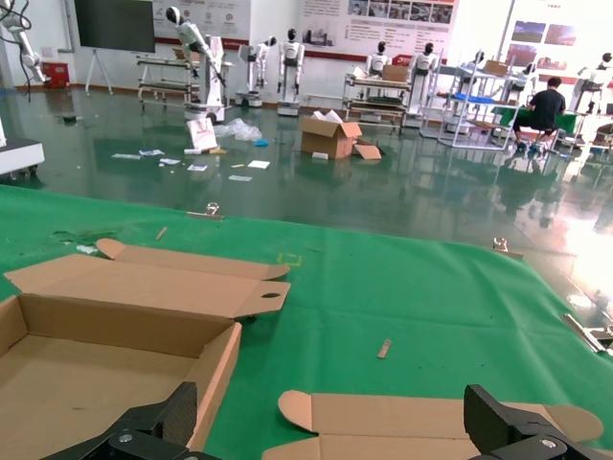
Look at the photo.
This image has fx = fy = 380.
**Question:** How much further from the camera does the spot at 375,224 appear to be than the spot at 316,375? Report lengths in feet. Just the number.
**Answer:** 7.9

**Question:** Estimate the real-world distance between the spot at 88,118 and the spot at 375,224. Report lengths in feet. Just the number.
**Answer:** 13.1

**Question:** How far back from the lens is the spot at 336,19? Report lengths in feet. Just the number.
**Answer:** 17.4

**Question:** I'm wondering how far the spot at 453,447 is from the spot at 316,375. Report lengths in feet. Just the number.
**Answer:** 0.5

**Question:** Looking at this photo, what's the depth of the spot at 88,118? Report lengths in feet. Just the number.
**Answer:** 15.3

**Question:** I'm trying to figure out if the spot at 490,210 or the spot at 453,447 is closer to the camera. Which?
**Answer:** spot at 453,447

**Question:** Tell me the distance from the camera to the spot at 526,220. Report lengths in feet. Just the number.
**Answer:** 10.1

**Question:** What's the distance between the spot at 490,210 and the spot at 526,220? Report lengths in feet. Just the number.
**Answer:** 1.0

